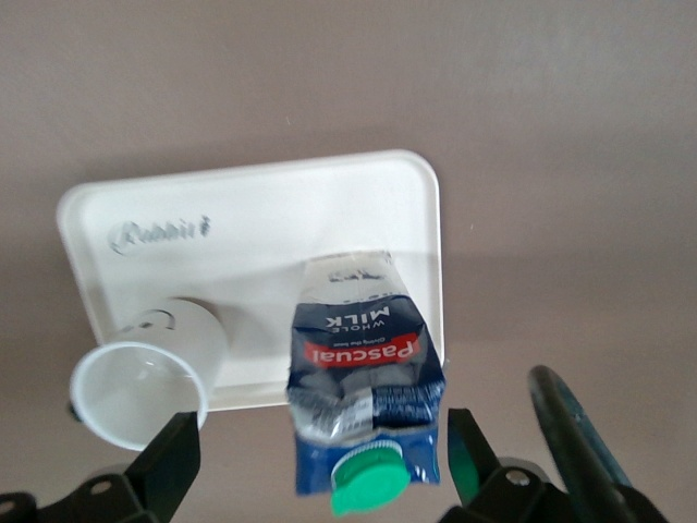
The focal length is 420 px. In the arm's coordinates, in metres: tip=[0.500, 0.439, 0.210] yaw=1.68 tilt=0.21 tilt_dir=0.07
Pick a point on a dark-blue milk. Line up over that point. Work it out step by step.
Dark-blue milk: pixel (366, 371)
Where the gripper would land: (324, 399)
Offset right in the picture ~ 0.019 m
Offset up in the picture ~ 0.004 m
Picture right, in the arm's axes = (cos(yaw), sin(yaw)) = (cos(1.68), sin(1.68)) = (-0.109, 0.994)
Picture up, in the arm's axes = (-sin(yaw), cos(yaw)) = (-0.994, -0.109)
Move = offset right * picture right + offset up * picture up = 0.019 * (-0.109, 0.994) + 0.004 * (-0.994, -0.109) = (-0.006, 0.018) m
New position = tip + move = (0.500, 0.439) + (-0.006, 0.018) = (0.494, 0.457) m
Length of the move = sqrt((-0.006)**2 + 0.018**2) = 0.019 m
Already lined up (within 0.02 m)? 0.019 < 0.02, so yes
